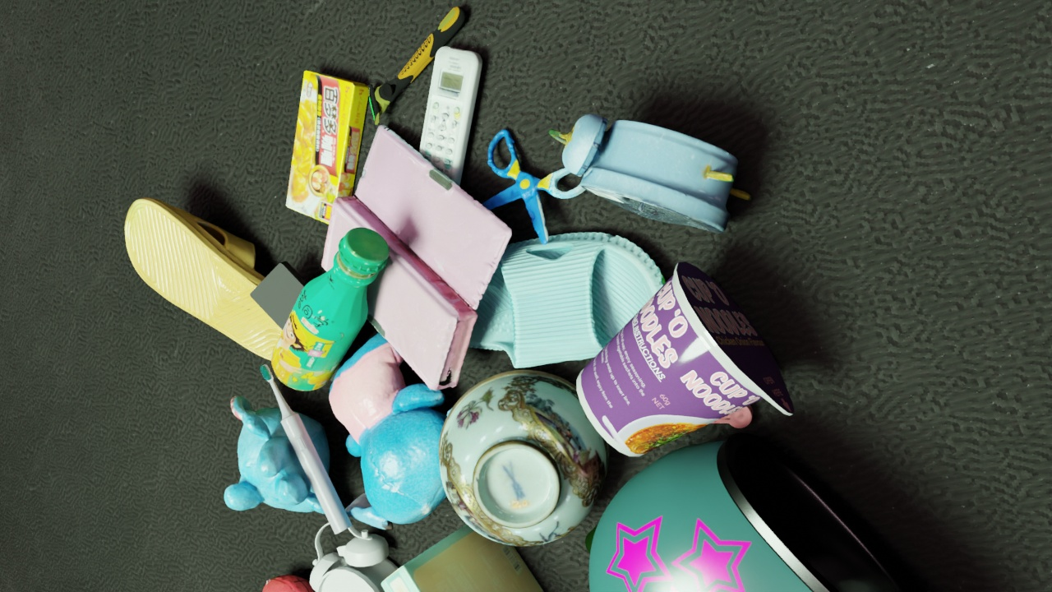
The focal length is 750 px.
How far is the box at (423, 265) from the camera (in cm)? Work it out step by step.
Edges: (378, 127), (452, 386)
True span across the view ≈ 26.2 cm
Apparent span = √((452 - 378)² + (386 - 127)²) = 269 px
Depth = focal length · true span / apparent span = 750 · 26.2 / 269 = 73.0 cm
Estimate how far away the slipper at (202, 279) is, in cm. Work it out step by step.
Edges: (123, 233), (281, 329)
True span across the view ≈ 21.9 cm
Apparent span = √((281 - 123)² + (329 - 233)²) = 185 px
Depth = focal length · true span / apparent span = 750 · 21.9 / 185 = 88.8 cm
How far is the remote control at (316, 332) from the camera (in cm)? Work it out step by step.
Edges: (285, 263), (285, 385)
True span across the view ≈ 13.4 cm
Apparent span = 385 - 263 = 122 px
Depth = focal length · true span / apparent span = 750 · 13.4 / 122 = 82.4 cm
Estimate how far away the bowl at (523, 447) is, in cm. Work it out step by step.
Edges: (523, 370), (523, 546)
True span across the view ≈ 15.4 cm
Apparent span = 546 - 370 = 176 px
Depth = focal length · true span / apparent span = 750 · 15.4 / 176 = 65.6 cm
